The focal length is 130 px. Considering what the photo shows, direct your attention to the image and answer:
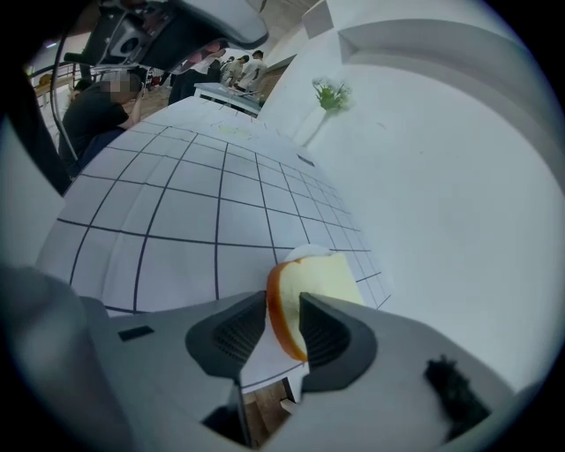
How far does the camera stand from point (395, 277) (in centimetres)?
27.5

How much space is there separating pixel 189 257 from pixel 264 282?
3.30 inches

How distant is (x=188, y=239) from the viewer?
12.2 centimetres

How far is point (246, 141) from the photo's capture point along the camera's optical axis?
0.329 m

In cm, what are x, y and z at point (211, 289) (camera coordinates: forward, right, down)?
(11.0, -6.8, 6.2)

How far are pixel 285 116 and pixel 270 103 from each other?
15.3cm

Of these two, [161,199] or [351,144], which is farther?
[351,144]

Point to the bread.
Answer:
[317,281]

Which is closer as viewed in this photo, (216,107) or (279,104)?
(216,107)

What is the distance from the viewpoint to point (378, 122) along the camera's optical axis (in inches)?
13.37

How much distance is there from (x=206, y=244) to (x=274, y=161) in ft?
0.953

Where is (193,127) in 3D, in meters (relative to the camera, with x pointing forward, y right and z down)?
(0.241, -0.213, -0.230)

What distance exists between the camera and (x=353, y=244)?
1.016 ft

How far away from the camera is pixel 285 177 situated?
1.039 ft

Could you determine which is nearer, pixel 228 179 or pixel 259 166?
pixel 228 179

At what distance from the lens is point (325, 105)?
0.471 meters

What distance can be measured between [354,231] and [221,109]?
672mm

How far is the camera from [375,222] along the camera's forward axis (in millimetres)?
348
